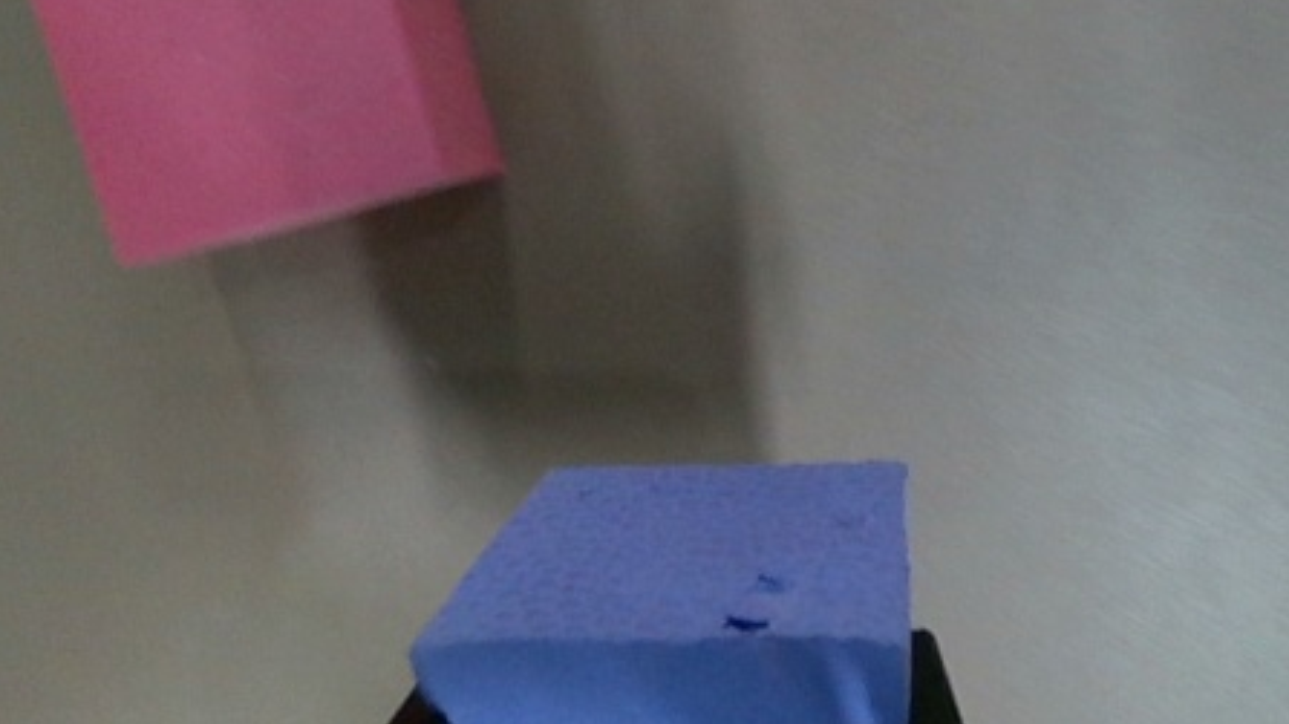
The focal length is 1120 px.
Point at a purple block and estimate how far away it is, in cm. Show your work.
Location: (664, 670)
Edges: (445, 711), (906, 711)
Span in pixels = 906 - 445 = 461 px
Physical span ≈ 5.4 cm
Distance from the camera = focal length * physical span / span in pixels = 1120 * 5.4 / 461 = 13.1 cm
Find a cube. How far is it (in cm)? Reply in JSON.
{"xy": [249, 21], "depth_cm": 18.7}
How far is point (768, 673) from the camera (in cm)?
12.4
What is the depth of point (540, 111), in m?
0.250
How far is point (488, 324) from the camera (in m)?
0.257
